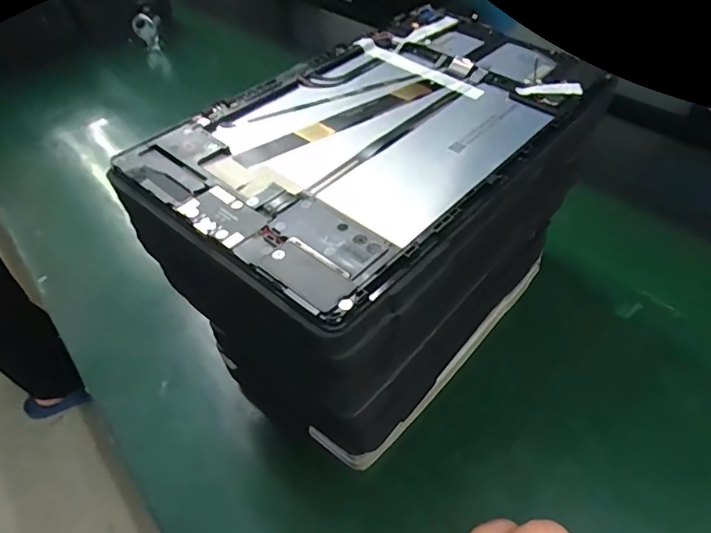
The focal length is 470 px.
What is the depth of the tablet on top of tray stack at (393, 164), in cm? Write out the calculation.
Endpoints: (112, 167), (612, 78)
Actual size ≈ 26.6 cm
Apparent size = √((612 − 112)² + (167 − 78)²) = 508 px
Depth = focal length × actual size / apparent size = 470 × 26.6 / 508 = 24.6 cm
